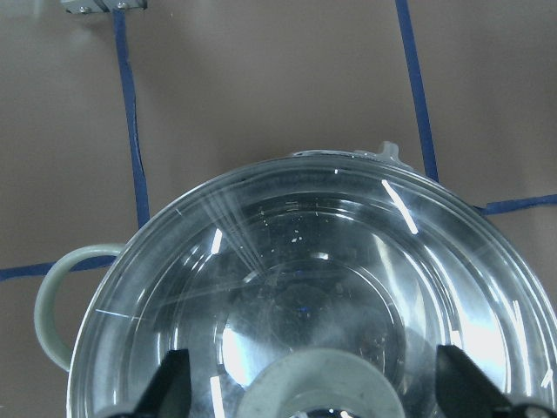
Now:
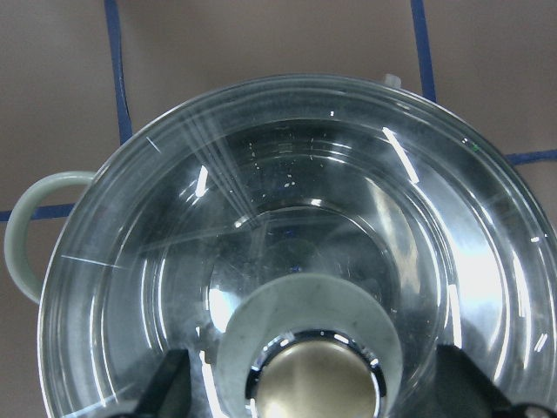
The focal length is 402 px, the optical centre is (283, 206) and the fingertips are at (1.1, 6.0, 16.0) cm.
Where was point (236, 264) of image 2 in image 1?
[247, 317]
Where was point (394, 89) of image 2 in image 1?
[391, 167]
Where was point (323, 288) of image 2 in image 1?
[331, 362]
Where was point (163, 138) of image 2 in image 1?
[186, 210]
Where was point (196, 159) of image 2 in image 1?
[213, 225]
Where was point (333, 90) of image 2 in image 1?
[335, 168]
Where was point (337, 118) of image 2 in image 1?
[341, 191]
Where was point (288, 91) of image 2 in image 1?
[295, 170]
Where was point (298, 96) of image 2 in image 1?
[303, 173]
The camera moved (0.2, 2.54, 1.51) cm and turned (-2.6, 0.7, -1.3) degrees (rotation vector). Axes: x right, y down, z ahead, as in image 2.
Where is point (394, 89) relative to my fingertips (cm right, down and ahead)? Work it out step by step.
Match in image 1: (391, 167)
Lens distortion: small
Corrected for the turn = (391, 167) rotated by (2.6, -0.7, 1.3) degrees = (387, 151)
Disparity in y = 151 - 89 = 62 px
Pixels from centre = 151 - 206 = -55 px
Depth = (focal length * move down - pixels from centre * move ahead) / disparity = (402 * 2.54 - (-55) * 1.51) / 62 = (1021.08 - (-83.05)) / 62 = 1104.13 / 62 = 17.8 cm
Right of the camera = (x - centre x) * depth / focal length = (394 - 283) * 17.8 / 402 = 4.9 cm
Down from the camera = (y - centre y) * depth / focal length = (89 - 206) * 17.8 / 402 = -5.2 cm
Offset = (right, down, depth) - fingertips = (4.9, -5.2, 17.8) - (1.1, 6.0, 16.0) = (3.8, -11.2, 1.8) cm
Between the fingers? no
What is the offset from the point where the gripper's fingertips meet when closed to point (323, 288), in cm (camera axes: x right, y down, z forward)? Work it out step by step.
Match in image 1: (331, 362)
Lens distortion: small
Corrected for the turn = (331, 362) rotated by (2.6, -0.7, 1.3) degrees = (322, 342)
Disparity in y = 342 - 288 = 54 px
Pixels from centre = 342 - 206 = 136 px
Depth = (focal length * move down - pixels from centre * move ahead) / disparity = (402 * 2.54 - 136 * 1.51) / 54 = (1021.08 - 205.36) / 54 = 815.72 / 54 = 15.1 cm
Right of the camera = (x - centre x) * depth / focal length = (323 - 283) * 15.1 / 402 = 1.5 cm
Down from the camera = (y - centre y) * depth / focal length = (288 - 206) * 15.1 / 402 = 3.1 cm
Offset = (right, down, depth) - fingertips = (1.5, 3.1, 15.1) - (1.1, 6.0, 16.0) = (0.4, -2.9, -0.9) cm
Between the fingers? no
